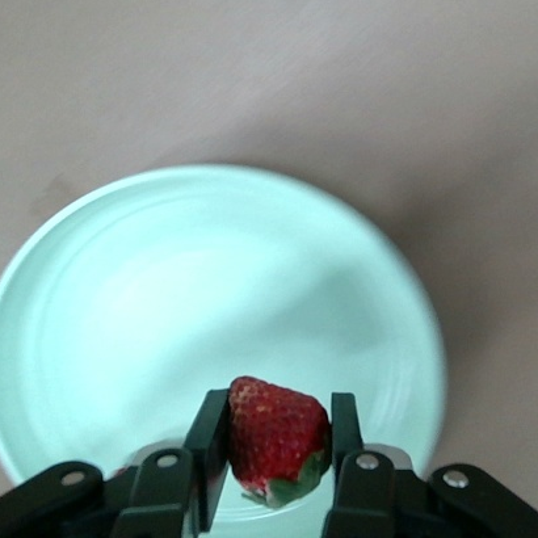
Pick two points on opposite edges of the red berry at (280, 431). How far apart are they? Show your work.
Actual span ~ 3.2 cm
Edge pixels: (280, 386), (280, 507)
Span in the image = 507 - 386 = 121 px
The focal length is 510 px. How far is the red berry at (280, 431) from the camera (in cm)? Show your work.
Depth = focal length * actual span / span in the image = 510 * 3.2 / 121 = 13.5 cm
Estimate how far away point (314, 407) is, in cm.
14.9
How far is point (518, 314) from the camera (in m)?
0.237
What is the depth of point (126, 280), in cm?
22.7
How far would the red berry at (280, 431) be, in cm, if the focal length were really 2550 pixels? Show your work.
Depth = focal length * actual span / span in the image = 2550 * 3.2 / 121 = 67.4 cm
